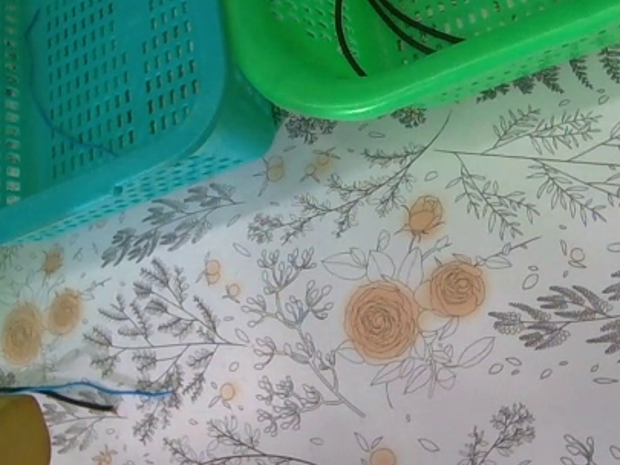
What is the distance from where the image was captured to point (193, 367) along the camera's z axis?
34.7cm

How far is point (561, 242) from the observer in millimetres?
264

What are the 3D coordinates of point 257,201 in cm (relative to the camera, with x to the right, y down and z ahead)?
(-3.0, -1.8, 34.5)

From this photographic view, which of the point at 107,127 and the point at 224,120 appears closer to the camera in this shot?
the point at 224,120

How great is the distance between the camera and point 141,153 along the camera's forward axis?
0.25 meters

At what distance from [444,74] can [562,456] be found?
16.9 cm

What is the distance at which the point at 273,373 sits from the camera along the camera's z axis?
0.32 metres

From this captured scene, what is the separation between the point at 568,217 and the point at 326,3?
15.9 centimetres

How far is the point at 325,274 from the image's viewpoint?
0.32 meters

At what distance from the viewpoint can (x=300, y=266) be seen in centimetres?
32.5

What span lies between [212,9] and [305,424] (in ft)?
0.67

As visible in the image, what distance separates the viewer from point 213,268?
35.2cm

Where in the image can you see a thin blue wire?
(51, 117)

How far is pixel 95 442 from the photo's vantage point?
0.37 m

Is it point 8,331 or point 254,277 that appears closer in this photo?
point 254,277

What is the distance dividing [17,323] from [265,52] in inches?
11.49

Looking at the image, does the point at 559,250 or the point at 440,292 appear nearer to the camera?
the point at 559,250

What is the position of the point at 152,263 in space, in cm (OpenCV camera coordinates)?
(-9.7, 1.9, 37.4)
